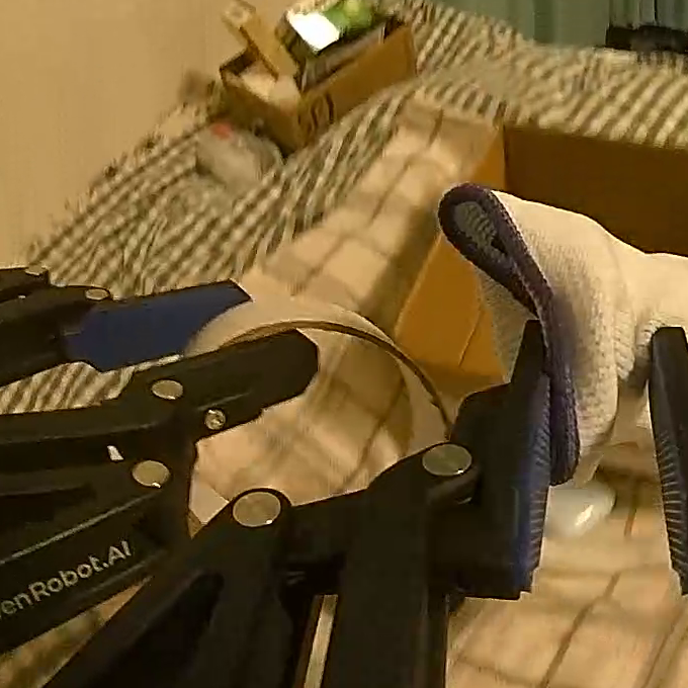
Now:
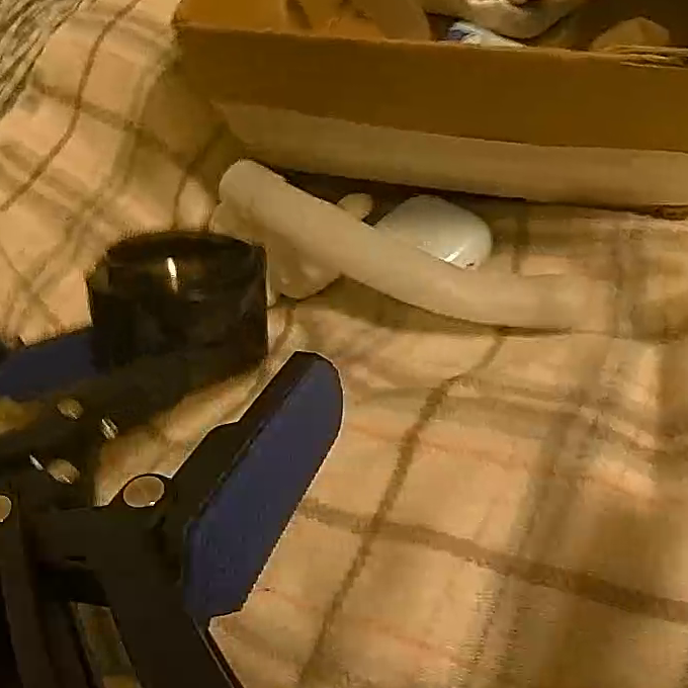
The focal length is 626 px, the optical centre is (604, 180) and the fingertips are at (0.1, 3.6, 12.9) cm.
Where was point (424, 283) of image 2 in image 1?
[569, 538]
